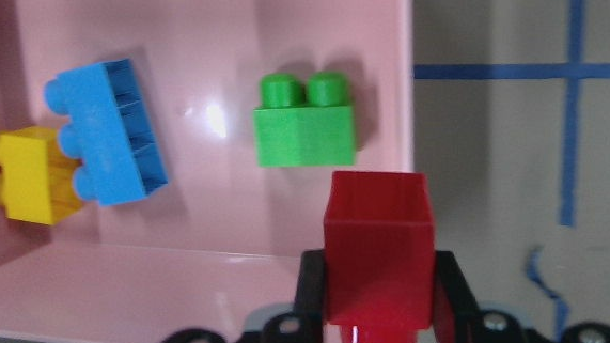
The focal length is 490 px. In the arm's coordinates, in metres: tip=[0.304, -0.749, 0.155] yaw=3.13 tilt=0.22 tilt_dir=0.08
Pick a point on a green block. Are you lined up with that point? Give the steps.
Green block: pixel (303, 126)
Spot straight below the gripper: (378, 284)
Gap right in the picture ≈ -0.065 m
Gap up in the picture ≈ 0.028 m
Picture right, in the arm's axes = (cos(yaw), sin(yaw)) = (cos(3.13), sin(3.13)) = (-1.000, 0.012)
Picture up, in the arm's axes = (-sin(yaw), cos(yaw)) = (-0.012, -1.000)
Move = gap right × picture right + gap up × picture up = -0.065 × (-1.000, 0.012) + 0.028 × (-0.012, -1.000) = (0.065, -0.029) m
New position = tip + move = (0.304, -0.749) + (0.065, -0.029) = (0.369, -0.778) m
Distance to move = √(0.065² + (-0.029)²) = 0.071 m
Lined up (within 0.02 m)? 0.071 ≥ 0.02, so no
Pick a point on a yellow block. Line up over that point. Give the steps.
Yellow block: pixel (37, 193)
Spot straight below the gripper: (378, 284)
Gap right in the picture ≈ -0.242 m
Gap up in the picture ≈ -0.018 m (measured parallel to the ground, though from here the point appears above the landing spot)
Picture right, in the arm's axes = (cos(yaw), sin(yaw)) = (cos(3.13), sin(3.13)) = (-1.000, 0.012)
Picture up, in the arm's axes = (-sin(yaw), cos(yaw)) = (-0.012, -1.000)
Move = gap right × picture right + gap up × picture up = -0.242 × (-1.000, 0.012) + (-0.018) × (-0.012, -1.000) = (0.242, 0.015) m
New position = tip + move = (0.304, -0.749) + (0.242, 0.015) = (0.546, -0.734) m
Distance to move = √(0.242² + 0.015²) = 0.242 m
Already lined up (within 0.02 m)? 0.242 ≥ 0.02, so no
